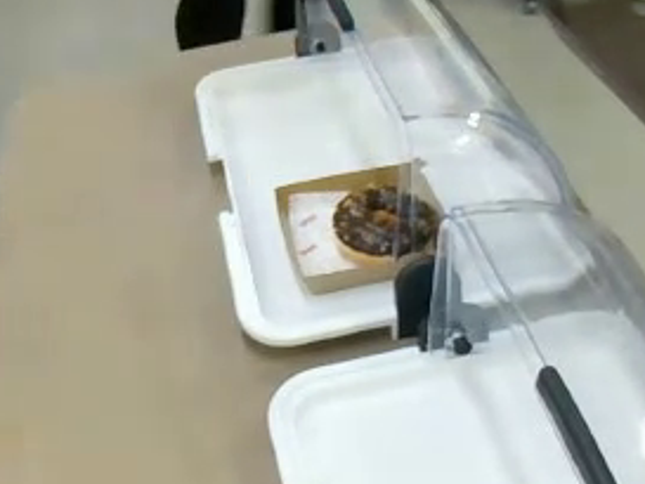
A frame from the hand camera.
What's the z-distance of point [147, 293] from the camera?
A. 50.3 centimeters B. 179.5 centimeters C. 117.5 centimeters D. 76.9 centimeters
D
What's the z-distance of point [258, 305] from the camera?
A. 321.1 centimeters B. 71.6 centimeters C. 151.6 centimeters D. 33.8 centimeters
B
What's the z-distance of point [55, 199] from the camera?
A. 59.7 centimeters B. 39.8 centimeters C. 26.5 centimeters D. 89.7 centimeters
D
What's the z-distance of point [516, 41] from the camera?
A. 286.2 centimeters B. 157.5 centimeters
A
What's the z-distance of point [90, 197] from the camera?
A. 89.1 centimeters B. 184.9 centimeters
A
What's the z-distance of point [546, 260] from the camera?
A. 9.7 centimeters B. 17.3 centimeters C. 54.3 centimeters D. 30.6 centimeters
C
